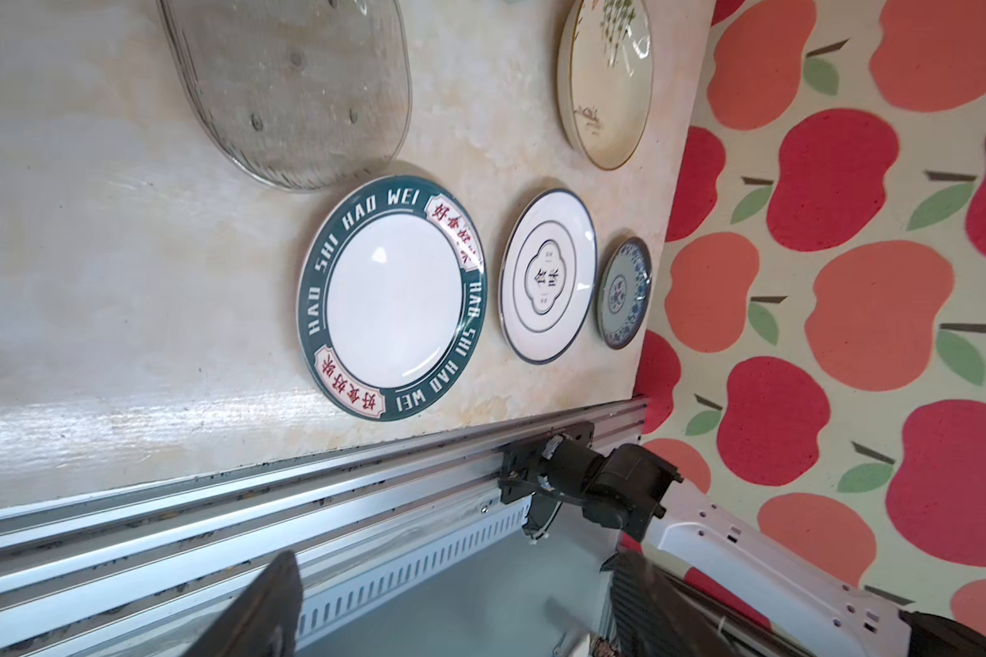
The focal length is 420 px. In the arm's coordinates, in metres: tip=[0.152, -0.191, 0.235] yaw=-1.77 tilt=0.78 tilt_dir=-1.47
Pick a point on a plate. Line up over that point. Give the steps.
Plate: at (390, 298)
Where the gripper would land: (192, 345)
Error right in the picture ≈ 0.144 m
Error up in the picture ≈ 0.008 m
Picture right, in the arm's axes = (cos(yaw), sin(yaw)) = (cos(-1.77), sin(-1.77)) = (-0.198, -0.980)
Picture up, in the arm's axes = (-sin(yaw), cos(yaw)) = (0.980, -0.198)
Move = error right × picture right + error up × picture up = 0.144 × (-0.198, -0.980) + 0.008 × (0.980, -0.198) = (-0.021, -0.143) m
Goal = tip + move = (0.152, -0.191) + (-0.021, -0.143) = (0.131, -0.334) m
Length of the move = √((-0.021)² + (-0.143)²) = 0.145 m
Already lined up (within 0.02 m)? 0.145 ≥ 0.02, so no
